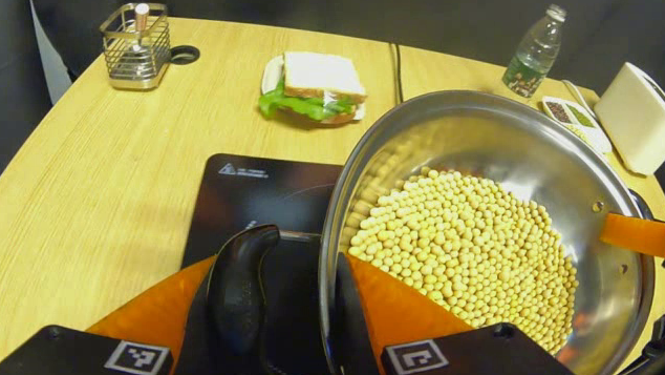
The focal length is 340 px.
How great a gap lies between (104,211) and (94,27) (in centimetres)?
61.2

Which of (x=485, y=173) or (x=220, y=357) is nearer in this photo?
(x=220, y=357)

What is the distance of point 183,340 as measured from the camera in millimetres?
85

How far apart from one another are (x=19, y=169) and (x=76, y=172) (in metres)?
0.083

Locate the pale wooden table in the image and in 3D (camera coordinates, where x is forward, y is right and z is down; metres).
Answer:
(98, 196), at (0.288, -0.237, 0.024)

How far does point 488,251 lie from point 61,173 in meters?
0.421

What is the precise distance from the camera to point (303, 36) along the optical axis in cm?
58.6

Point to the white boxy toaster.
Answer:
(641, 118)

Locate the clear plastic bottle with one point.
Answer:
(534,51)

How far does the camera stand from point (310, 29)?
0.633 m

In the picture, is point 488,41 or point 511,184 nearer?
point 511,184

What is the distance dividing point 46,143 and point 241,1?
19.61 inches

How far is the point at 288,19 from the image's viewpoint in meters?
0.610

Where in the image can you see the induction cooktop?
(260, 196)

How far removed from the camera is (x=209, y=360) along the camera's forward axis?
0.080 m

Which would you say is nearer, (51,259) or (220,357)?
(220,357)

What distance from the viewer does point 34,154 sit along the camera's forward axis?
0.284 m

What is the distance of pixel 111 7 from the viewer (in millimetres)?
537

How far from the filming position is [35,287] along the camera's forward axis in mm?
207

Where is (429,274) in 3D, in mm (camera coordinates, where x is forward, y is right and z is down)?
(209, 64, 67)

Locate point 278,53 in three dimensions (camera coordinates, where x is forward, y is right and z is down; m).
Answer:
(0.528, -0.089, -0.260)

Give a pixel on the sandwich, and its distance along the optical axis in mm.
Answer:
(313, 86), 402 mm
